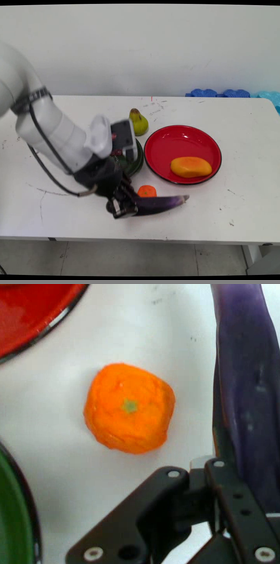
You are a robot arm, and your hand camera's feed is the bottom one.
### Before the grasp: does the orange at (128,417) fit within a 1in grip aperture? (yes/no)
No

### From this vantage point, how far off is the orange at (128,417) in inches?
The orange at (128,417) sits about 10.1in away.

